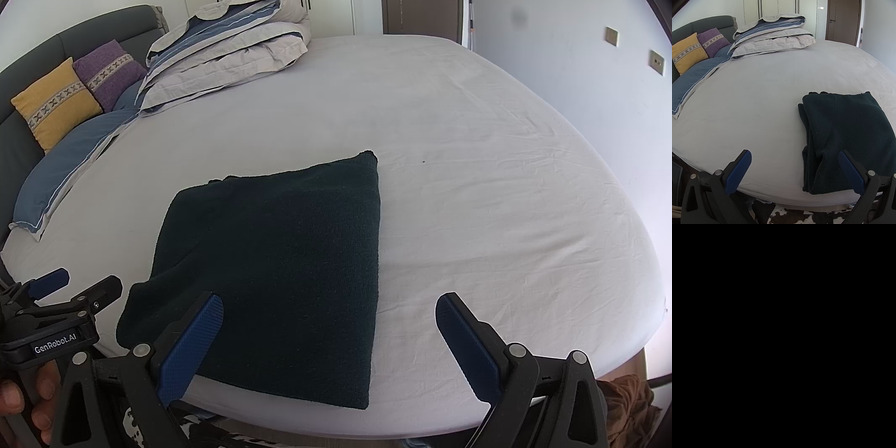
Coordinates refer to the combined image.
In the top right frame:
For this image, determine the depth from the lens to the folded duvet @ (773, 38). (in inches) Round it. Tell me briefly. Close to 26 inches.
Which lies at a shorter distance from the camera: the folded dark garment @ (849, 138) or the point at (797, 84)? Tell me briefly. The folded dark garment @ (849, 138).
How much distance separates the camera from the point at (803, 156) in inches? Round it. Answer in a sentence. It's 7 inches away.
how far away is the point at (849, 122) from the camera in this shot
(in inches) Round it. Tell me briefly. Depth: 7 inches.
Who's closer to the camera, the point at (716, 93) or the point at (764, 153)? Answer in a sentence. The point at (764, 153) is the nearer one.
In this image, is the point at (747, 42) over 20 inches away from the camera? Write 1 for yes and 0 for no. 1
